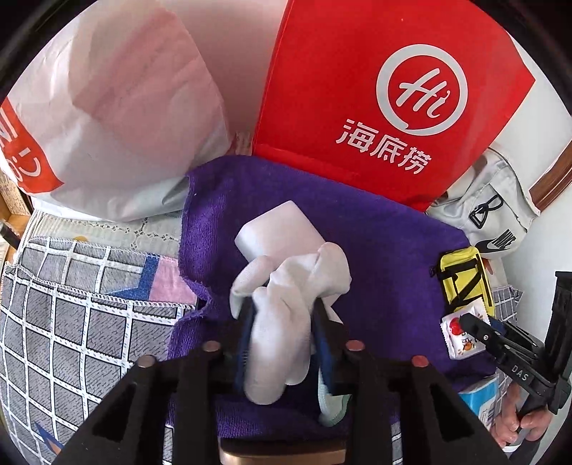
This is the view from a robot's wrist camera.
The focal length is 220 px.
dist the white plastic bag at x=124, y=107 to the white logo at x=383, y=89 - 0.164 meters.
distance from camera to the white foam block at x=278, y=229 - 0.151 meters.
the white plastic bag at x=124, y=107 observed depth - 0.069 meters.
d(the small white printed sachet at x=459, y=336, the bunched white sock at x=286, y=322) - 0.234 meters.
front-most of the purple towel at x=375, y=243, the white logo at x=383, y=89 - The white logo.
the white foam block at x=278, y=229 distance from the purple towel at x=375, y=243 - 0.124 meters.
